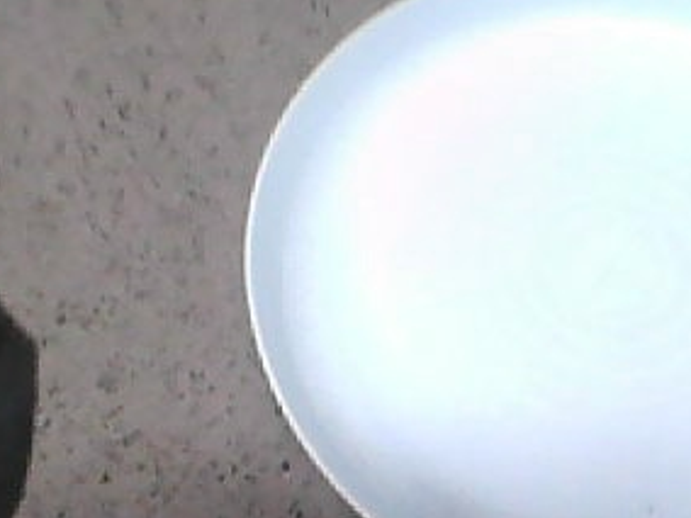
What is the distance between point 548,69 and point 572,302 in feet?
0.236

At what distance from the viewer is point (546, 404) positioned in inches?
11.38

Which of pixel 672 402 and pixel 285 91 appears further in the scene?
pixel 285 91

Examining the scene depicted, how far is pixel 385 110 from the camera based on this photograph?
32.2 centimetres

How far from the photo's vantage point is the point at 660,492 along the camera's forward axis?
0.278 m

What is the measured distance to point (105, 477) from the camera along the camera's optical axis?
0.937 feet

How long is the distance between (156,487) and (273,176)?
7.8cm

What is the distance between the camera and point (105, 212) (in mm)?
318

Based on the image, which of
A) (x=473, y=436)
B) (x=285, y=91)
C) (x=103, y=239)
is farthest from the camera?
(x=285, y=91)

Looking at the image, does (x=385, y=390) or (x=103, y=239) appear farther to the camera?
(x=103, y=239)

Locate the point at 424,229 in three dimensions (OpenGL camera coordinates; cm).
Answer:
(2.1, 0.8, -31.3)

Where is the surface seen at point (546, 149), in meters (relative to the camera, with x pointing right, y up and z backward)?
(0.055, 0.030, -0.323)

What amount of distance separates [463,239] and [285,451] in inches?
2.77

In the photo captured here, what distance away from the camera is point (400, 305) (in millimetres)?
303

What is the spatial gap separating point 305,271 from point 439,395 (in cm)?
4.5

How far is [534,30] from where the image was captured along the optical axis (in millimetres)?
334

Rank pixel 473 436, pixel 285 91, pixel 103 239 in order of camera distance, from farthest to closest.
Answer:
pixel 285 91 → pixel 103 239 → pixel 473 436

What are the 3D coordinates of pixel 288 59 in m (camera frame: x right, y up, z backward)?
(-0.017, 0.057, -0.340)

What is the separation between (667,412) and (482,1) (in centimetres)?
12.3

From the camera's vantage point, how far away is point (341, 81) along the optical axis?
1.033 ft

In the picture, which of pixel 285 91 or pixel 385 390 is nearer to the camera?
pixel 385 390

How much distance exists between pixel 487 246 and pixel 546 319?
0.025 meters

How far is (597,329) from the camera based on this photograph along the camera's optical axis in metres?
0.297
